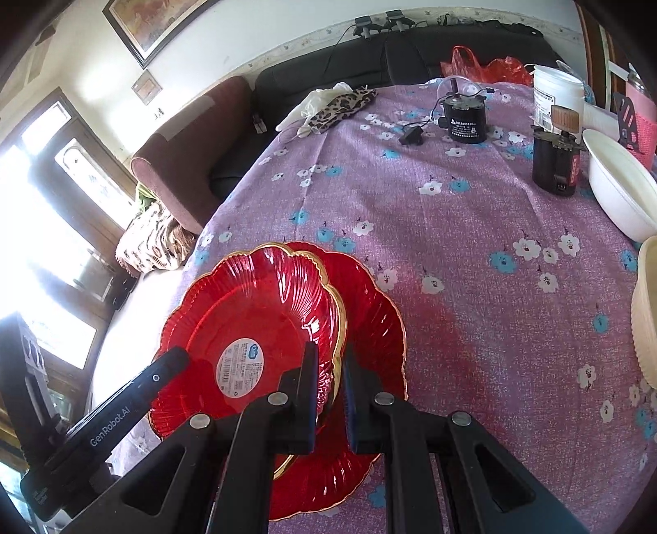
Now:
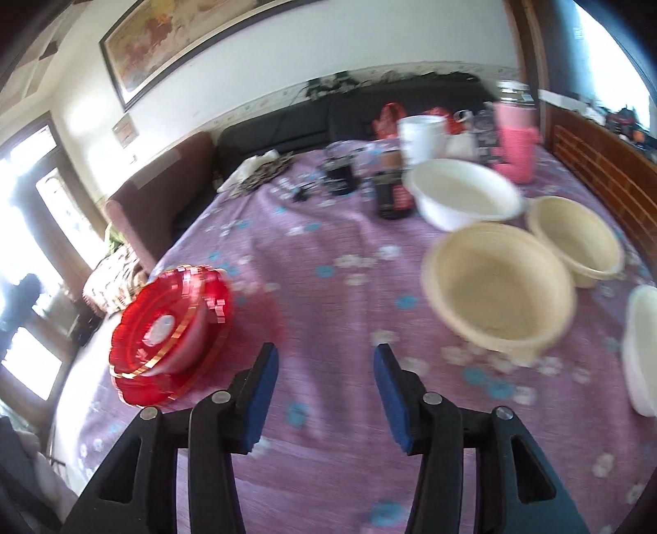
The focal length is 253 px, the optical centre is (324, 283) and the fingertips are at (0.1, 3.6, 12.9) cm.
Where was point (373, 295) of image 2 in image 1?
[569, 310]
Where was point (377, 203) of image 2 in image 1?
[536, 168]
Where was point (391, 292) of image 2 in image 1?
[584, 306]
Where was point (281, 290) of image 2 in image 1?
[446, 291]
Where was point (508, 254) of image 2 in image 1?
out of view
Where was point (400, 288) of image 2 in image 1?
[592, 302]
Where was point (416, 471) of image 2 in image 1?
out of view
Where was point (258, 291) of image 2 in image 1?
[405, 287]
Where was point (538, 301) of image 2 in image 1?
out of view
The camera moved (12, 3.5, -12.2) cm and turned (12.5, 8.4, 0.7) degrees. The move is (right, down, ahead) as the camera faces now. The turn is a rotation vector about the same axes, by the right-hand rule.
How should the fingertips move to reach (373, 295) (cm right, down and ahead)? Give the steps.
Same point in image 1: (569, 310)
Lens distortion: too large to triangulate
Depth ≈ 26.4 cm
Right of the camera ≈ 5.3 cm
Down from the camera ≈ 1.2 cm
From the fingertips = (right, down, depth) - fingertips = (5.3, 1.2, 26.4) - (0.1, 3.6, 12.9) = (5.2, -2.4, 13.5) cm
Is that point where the fingertips would close? no
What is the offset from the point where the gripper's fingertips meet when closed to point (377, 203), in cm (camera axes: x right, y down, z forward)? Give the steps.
Same point in image 1: (536, 168)
Lens distortion: too large to triangulate
Depth ≈ 33.3 cm
Right of the camera ≈ 7.5 cm
Down from the camera ≈ -11.1 cm
From the fingertips = (right, down, depth) - fingertips = (7.5, -11.1, 33.3) - (0.1, 3.6, 12.9) = (7.4, -14.7, 20.4) cm
Is that point where the fingertips would close? no
